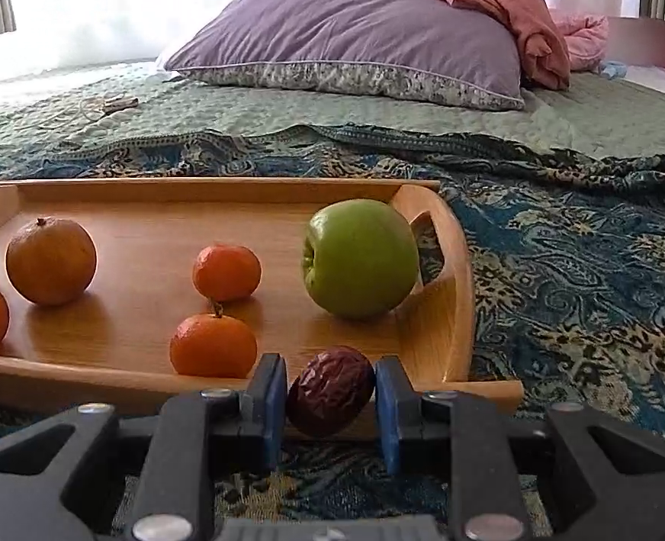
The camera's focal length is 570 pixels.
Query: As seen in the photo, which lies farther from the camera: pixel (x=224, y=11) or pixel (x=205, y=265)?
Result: pixel (x=224, y=11)
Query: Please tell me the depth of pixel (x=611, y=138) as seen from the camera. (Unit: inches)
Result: 26.3 in
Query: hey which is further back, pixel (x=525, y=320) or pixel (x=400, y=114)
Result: pixel (x=400, y=114)
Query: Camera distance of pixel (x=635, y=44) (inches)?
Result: 59.3 in
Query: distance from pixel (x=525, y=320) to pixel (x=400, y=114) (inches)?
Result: 22.2 in
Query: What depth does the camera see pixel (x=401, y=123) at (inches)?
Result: 29.2 in
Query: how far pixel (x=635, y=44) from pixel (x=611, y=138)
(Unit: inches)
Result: 45.4 in
